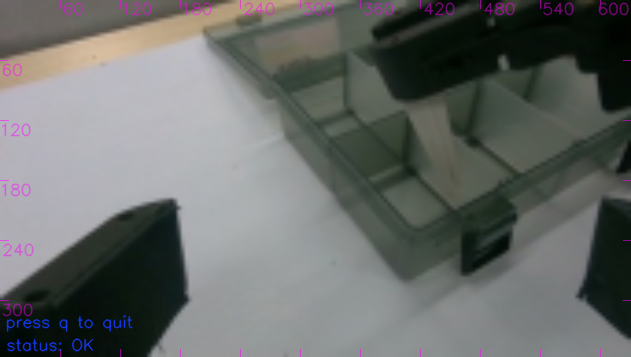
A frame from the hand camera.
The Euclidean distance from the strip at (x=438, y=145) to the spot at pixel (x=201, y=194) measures 135 millimeters.
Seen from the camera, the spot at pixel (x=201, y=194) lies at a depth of 237 millimeters.
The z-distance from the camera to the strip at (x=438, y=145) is 165 millimeters.
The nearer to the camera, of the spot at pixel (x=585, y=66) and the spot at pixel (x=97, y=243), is the spot at pixel (x=97, y=243).
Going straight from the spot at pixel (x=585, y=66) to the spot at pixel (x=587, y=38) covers 9 millimeters.
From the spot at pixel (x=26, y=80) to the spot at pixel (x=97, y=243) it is 368 millimeters.
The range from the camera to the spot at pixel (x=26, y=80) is 367 millimeters.
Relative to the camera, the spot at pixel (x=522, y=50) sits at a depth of 120 millimeters.
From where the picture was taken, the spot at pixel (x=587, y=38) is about 104 millimeters away.
